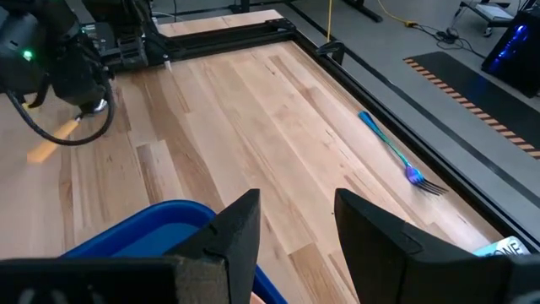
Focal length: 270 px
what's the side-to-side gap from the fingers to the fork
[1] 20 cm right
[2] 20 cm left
1
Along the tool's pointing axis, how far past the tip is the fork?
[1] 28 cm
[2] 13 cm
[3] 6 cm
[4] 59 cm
1
